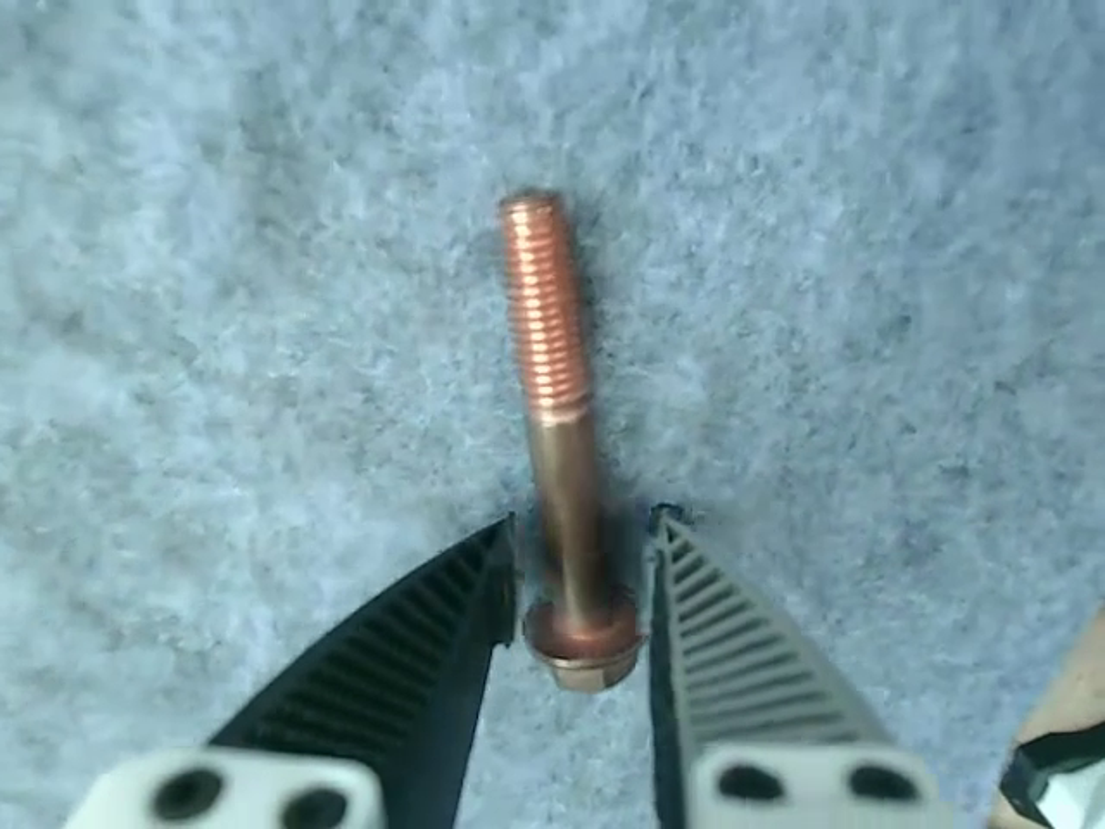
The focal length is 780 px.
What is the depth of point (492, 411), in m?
0.115
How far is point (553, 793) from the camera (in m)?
0.156
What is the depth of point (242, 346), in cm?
10.7
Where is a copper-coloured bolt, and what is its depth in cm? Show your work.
Location: (584, 631)
Opposite edges: (520, 194), (590, 690)
Apparent size = √((590 − 520)² + (690 − 194)²) = 501 px
Actual size ≈ 7.4 cm
Depth = focal length × actual size ÷ apparent size = 780 × 7.4 ÷ 501 = 11.5 cm
